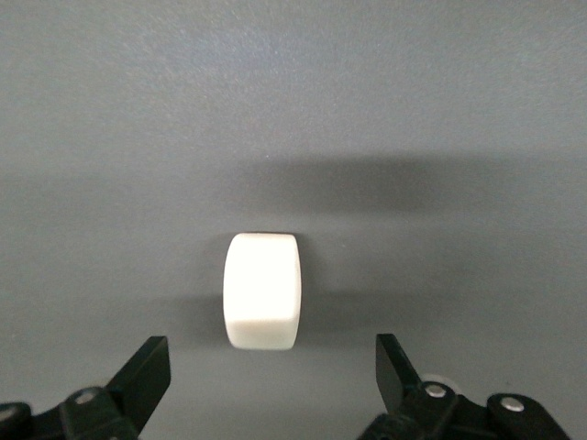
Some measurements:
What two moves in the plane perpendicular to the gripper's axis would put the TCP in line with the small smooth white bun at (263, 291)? Shift 5 millimeters left and 30 millimeters up.
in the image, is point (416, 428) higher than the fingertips No.
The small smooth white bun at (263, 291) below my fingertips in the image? No.
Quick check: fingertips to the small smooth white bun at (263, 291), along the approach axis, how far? That'd be 6 millimeters.
